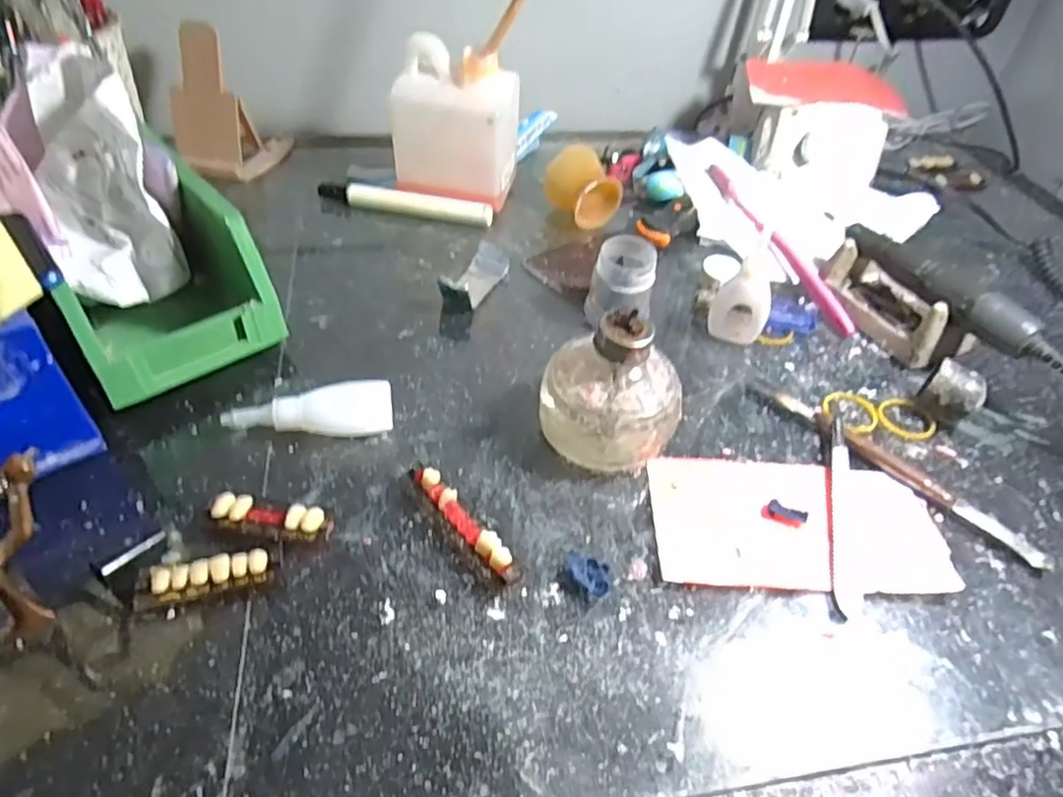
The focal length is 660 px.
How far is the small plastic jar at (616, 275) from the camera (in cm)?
44.2
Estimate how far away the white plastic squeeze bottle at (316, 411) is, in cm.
36.6
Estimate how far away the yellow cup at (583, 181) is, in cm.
53.7
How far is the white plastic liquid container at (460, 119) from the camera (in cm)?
52.4
